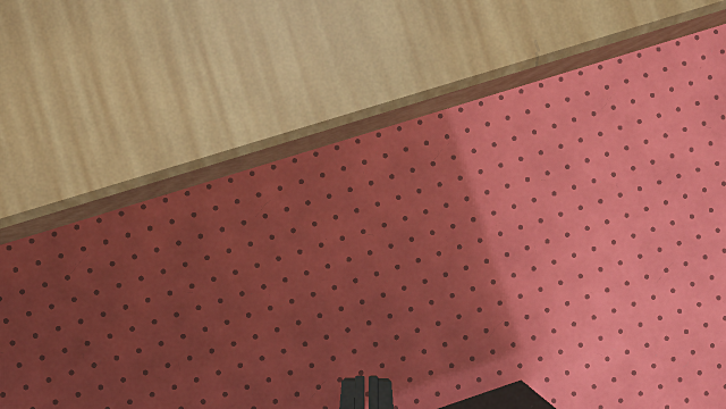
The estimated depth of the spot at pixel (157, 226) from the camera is 74 centimeters.
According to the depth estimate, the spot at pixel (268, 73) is 13 centimeters from the camera.
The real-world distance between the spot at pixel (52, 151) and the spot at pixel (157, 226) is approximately 64 centimeters.
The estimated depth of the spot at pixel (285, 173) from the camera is 75 centimeters.
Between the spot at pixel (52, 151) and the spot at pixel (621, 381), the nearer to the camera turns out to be the spot at pixel (52, 151).
